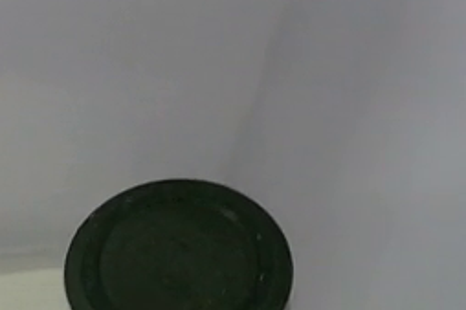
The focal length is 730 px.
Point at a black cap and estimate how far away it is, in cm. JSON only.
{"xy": [180, 265], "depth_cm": 10.5}
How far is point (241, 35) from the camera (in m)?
0.591
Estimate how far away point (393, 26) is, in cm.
47.0
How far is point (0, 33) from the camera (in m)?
0.524
